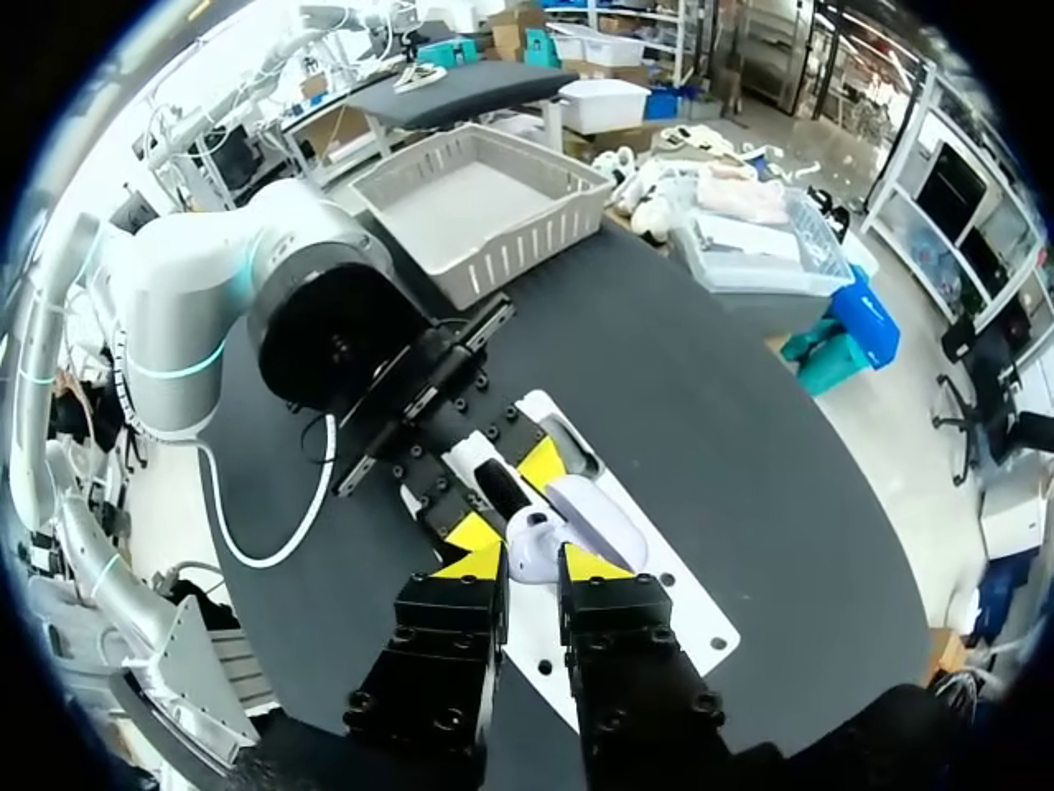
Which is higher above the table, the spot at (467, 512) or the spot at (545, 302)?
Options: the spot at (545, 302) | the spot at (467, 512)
the spot at (467, 512)
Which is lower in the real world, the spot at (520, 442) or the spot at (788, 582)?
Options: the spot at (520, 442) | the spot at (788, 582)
the spot at (788, 582)
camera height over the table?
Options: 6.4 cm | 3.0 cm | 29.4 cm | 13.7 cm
29.4 cm
